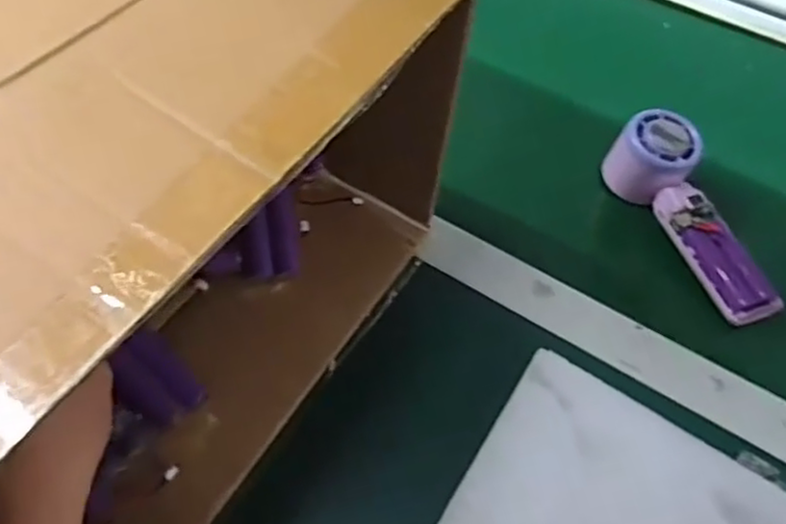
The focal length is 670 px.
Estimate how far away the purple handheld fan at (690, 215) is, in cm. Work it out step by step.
Opposite edges: (636, 113), (742, 326)
Physical span ≈ 17.8 cm
Span in the image = √((742 − 636)² + (326 − 113)²) = 238 px
Distance from the camera = focal length × physical span ÷ span in the image = 670 × 17.8 ÷ 238 = 50.1 cm
